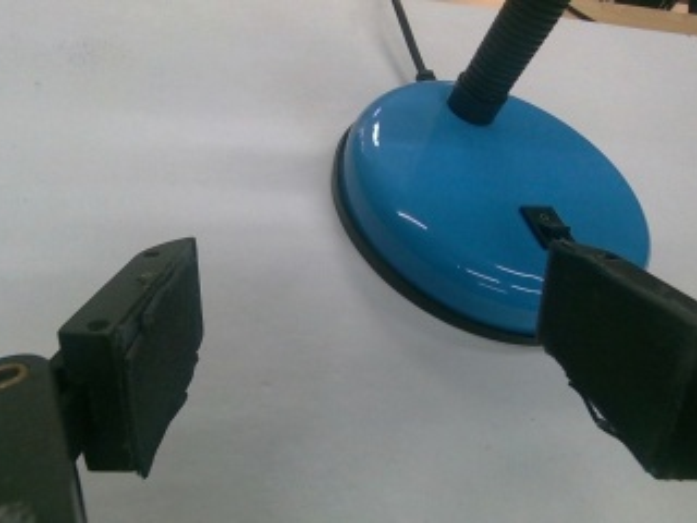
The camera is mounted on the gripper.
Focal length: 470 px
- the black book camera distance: no black book in view
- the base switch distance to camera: 18.4 centimetres
